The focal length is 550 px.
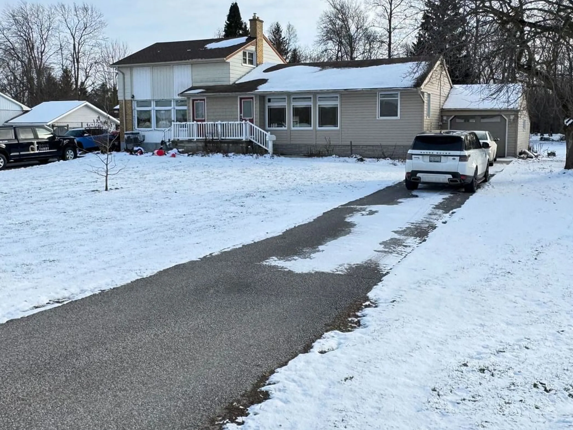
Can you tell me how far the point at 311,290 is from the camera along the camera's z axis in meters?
6.55

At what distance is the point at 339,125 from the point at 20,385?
974 inches

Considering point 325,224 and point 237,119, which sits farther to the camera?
point 237,119

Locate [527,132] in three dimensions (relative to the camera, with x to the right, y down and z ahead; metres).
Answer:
(14.91, -5.10, 33.93)

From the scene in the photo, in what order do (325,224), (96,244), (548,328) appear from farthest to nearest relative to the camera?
1. (325,224)
2. (96,244)
3. (548,328)

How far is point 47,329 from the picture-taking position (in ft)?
17.3

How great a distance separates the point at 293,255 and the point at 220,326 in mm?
3101

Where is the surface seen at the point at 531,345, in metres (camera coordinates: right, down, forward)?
(2.04, 1.08, 4.65)

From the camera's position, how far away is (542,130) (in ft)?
186

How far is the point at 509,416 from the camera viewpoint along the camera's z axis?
350cm

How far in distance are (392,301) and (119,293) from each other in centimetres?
307

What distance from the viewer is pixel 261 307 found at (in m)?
5.92

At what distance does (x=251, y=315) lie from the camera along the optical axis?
5.68 m

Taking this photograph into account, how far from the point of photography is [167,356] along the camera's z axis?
4643 millimetres

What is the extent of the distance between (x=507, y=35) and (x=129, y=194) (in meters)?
12.3

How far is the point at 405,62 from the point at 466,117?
483 centimetres

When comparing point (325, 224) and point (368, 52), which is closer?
point (325, 224)

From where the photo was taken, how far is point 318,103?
28013 millimetres

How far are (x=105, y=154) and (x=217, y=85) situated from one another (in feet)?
23.6

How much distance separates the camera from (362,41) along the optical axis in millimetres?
56636

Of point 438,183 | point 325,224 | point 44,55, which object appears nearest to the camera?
point 325,224

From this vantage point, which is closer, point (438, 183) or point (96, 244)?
point (96, 244)

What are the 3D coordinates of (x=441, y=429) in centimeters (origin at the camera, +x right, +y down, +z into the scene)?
(93, 128, 338)
